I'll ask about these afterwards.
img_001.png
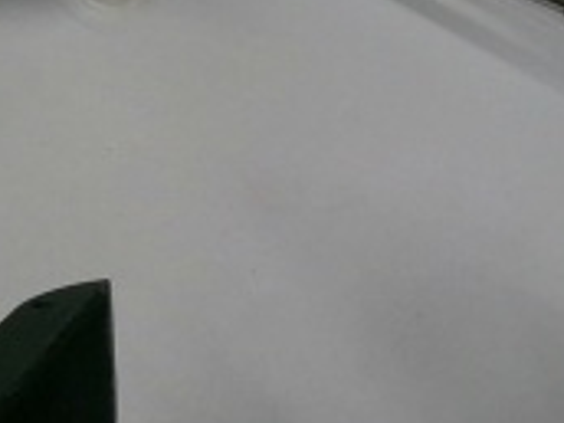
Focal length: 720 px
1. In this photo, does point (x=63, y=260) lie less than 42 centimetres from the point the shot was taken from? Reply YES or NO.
YES
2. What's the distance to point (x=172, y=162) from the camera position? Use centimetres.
about 19.9 centimetres
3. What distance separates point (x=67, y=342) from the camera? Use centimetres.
about 7.9 centimetres
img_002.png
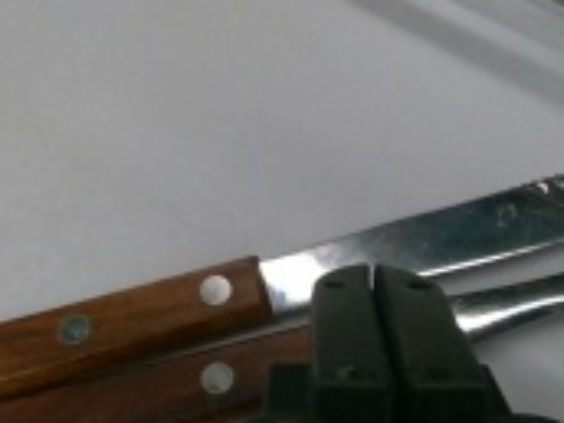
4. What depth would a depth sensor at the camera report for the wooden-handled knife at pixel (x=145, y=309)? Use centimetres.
about 13.5 centimetres
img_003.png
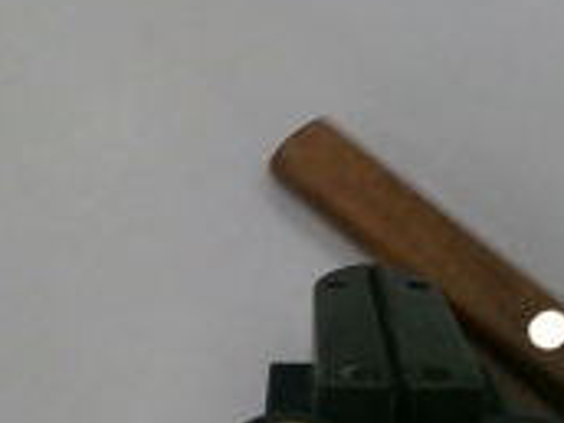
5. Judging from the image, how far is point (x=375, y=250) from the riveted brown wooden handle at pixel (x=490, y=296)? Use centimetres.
about 2.1 centimetres
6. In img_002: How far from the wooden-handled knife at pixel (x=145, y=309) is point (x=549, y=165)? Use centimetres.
about 8.9 centimetres
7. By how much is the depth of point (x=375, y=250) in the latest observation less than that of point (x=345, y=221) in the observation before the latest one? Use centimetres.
3.3 centimetres
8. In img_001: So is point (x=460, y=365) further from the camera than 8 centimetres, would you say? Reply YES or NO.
YES
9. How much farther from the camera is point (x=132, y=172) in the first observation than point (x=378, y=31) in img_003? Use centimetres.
3.6 centimetres
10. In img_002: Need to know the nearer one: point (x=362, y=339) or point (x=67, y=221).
point (x=362, y=339)
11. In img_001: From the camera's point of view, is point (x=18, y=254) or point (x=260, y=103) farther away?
point (x=260, y=103)
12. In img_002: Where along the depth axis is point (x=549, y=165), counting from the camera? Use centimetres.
about 15.1 centimetres
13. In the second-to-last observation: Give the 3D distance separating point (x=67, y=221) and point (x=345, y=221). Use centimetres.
about 5.9 centimetres
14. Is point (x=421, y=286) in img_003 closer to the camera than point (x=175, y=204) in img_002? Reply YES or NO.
YES
